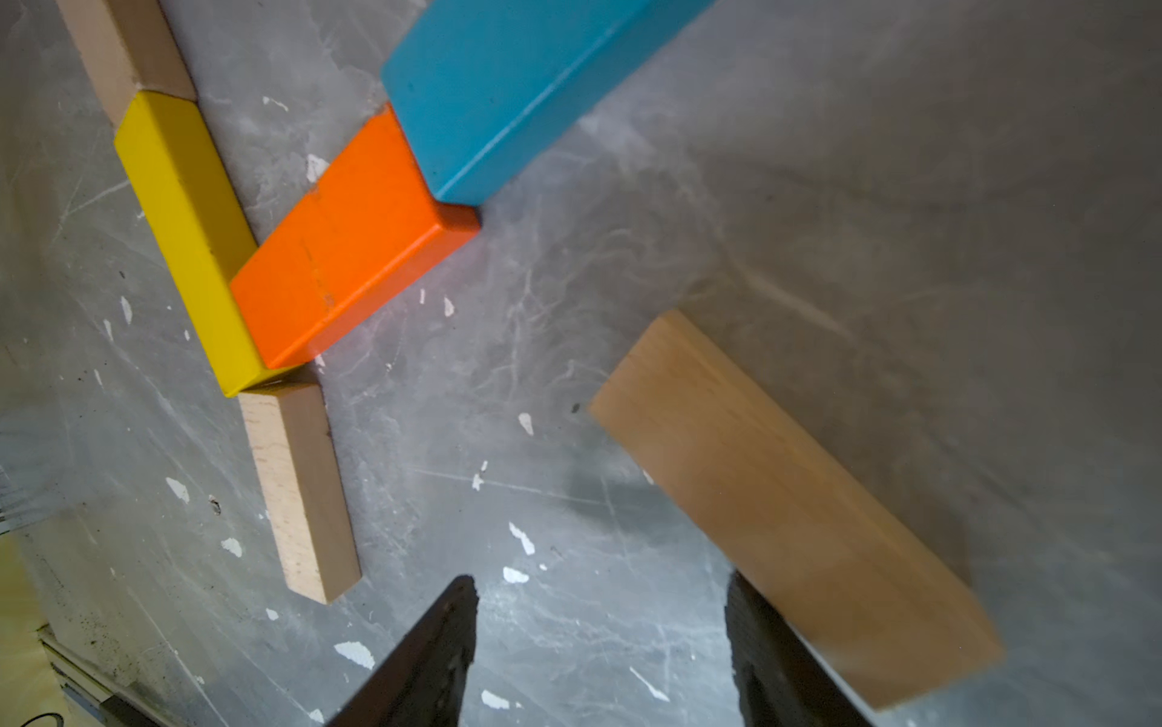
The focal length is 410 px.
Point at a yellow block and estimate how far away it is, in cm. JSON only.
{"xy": [167, 152], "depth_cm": 12.9}
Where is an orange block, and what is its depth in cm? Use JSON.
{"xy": [369, 231], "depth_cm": 10.3}
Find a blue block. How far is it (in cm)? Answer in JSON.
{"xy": [498, 69], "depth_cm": 7.8}
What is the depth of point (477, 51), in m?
0.08
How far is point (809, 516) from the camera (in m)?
0.07
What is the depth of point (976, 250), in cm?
6.8
